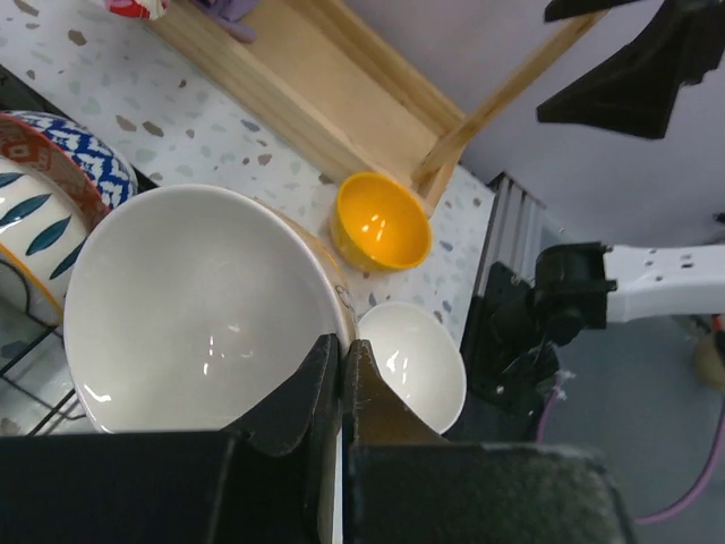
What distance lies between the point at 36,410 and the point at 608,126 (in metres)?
0.415

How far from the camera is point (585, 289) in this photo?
0.412 metres

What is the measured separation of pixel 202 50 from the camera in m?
0.454

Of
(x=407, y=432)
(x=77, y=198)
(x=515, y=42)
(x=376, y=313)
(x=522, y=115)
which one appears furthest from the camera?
(x=522, y=115)

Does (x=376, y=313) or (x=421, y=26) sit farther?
(x=421, y=26)

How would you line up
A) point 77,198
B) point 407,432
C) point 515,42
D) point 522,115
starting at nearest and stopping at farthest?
1. point 407,432
2. point 77,198
3. point 515,42
4. point 522,115

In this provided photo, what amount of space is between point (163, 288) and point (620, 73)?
267 mm

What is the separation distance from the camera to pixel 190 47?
457 mm

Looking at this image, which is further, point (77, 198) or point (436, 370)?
point (436, 370)

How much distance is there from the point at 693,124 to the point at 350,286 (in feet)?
1.683

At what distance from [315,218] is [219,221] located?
0.314 m

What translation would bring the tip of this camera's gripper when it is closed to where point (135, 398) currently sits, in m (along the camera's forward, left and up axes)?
(0.020, 0.082, -0.023)

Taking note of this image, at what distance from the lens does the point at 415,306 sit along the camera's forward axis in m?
0.402

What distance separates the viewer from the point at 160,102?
1.414ft

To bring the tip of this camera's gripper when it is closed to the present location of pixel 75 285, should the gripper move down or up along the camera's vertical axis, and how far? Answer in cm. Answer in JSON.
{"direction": "up", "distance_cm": 2.1}

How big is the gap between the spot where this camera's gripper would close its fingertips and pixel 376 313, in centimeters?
24.5

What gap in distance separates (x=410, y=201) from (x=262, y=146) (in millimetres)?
171

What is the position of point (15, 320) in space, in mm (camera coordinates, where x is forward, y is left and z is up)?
(290, 236, -30)

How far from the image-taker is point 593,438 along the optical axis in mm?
546

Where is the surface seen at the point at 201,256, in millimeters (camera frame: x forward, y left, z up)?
(173, 66, 7)

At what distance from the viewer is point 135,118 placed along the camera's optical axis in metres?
0.408

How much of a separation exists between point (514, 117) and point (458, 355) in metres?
0.421

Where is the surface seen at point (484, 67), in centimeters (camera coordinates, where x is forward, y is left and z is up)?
(61.7, -16.1, 29.3)

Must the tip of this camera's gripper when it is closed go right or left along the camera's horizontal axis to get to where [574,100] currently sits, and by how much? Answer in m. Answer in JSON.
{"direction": "right", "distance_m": 0.141}

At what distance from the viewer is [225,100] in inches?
18.84

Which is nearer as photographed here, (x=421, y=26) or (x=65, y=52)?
(x=65, y=52)

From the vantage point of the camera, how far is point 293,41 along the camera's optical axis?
0.579m
